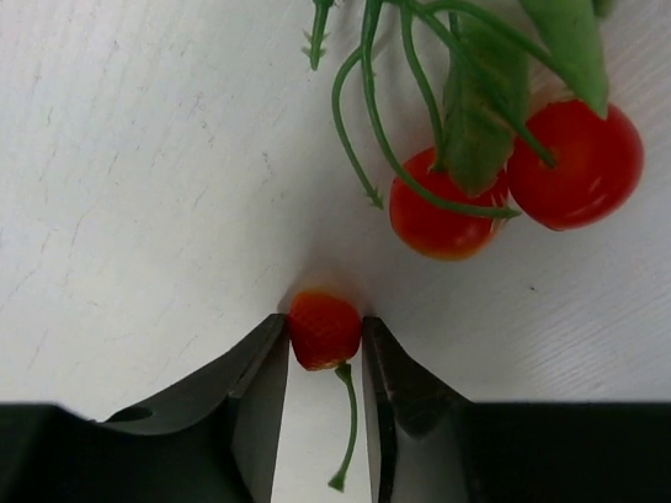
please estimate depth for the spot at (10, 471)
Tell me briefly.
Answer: I'd estimate 0.040 m.
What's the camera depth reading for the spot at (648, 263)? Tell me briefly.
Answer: Roughly 0.118 m from the viewpoint.
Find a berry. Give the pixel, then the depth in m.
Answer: (324, 327), 0.134 m
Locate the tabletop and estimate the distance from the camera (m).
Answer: (106, 158), 0.118 m
